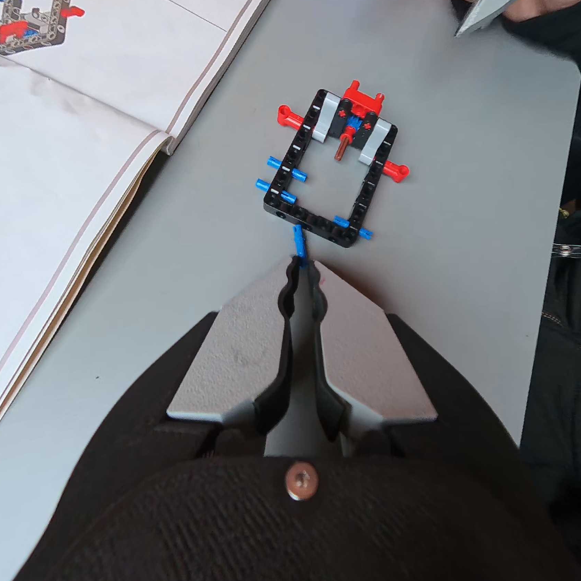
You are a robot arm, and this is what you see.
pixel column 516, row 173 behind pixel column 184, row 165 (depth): 3.5 centimetres
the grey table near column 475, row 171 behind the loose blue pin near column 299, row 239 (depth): 3.6 centimetres
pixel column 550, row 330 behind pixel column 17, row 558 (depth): 7.4 centimetres
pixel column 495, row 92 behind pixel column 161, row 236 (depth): 6.0 centimetres
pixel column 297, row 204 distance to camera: 16.2 centimetres
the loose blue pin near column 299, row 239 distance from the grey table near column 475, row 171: 14.2 centimetres
